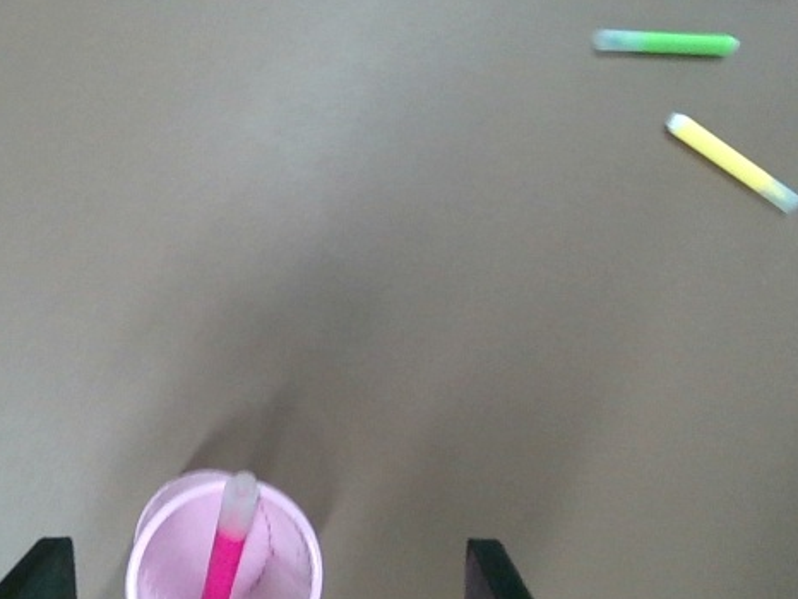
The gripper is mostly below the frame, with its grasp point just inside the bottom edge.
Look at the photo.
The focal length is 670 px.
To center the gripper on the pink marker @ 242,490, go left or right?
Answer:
Left
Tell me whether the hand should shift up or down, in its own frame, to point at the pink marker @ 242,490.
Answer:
Down
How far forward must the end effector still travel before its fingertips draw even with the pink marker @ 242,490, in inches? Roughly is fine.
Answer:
5 in
